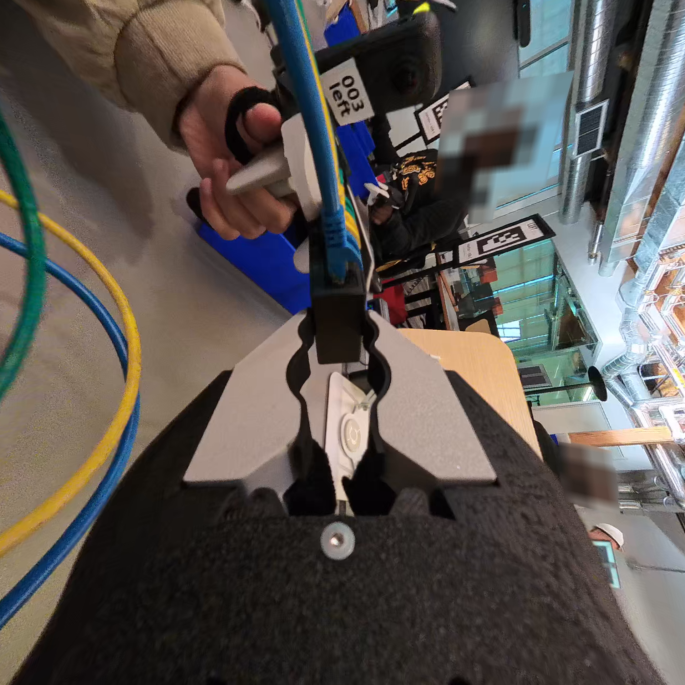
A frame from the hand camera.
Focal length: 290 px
Which is nearer in depth, the wooden tabletop seen at (474,370) or the blue bin seen at (259,259)? -> The blue bin
how far past the surface at (191,21) is the surface at (596,35), depth-wise
Round it. -> 309 cm
What is the depth value of the switch seen at (337,333)? Round it. -> 13 cm
The surface at (60,155) or the surface at (354,320): which one is nearer the camera? -> The surface at (354,320)
In this picture, how far from the camera is the surface at (446,334)? Round it. -> 53 cm
How far is the blue bin seen at (259,259) to the wooden tabletop seen at (474,370)? Round it. -> 39 cm
What is the distance between the camera and the surface at (378,245)? Round it. -> 128 cm
What is the depth value of the surface at (264,335)? Round it. -> 43 cm
